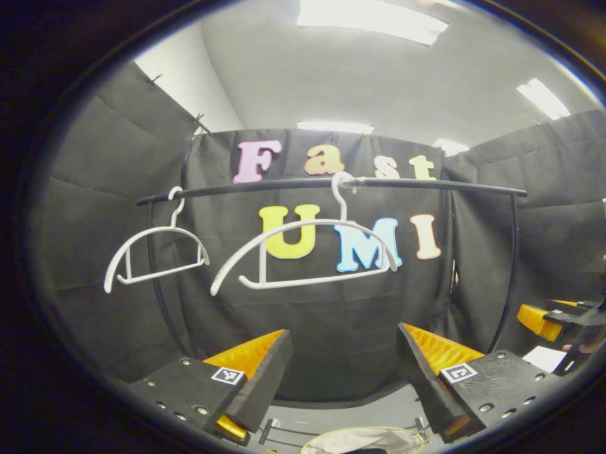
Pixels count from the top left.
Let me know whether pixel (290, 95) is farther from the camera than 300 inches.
No
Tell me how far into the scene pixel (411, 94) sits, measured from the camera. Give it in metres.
1.917 metres
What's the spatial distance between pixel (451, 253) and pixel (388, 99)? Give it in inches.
102.6 inches
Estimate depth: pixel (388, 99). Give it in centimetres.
218.6 centimetres
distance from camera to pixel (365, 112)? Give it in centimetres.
264.9 centimetres
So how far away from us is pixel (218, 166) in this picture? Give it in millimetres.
1180 millimetres
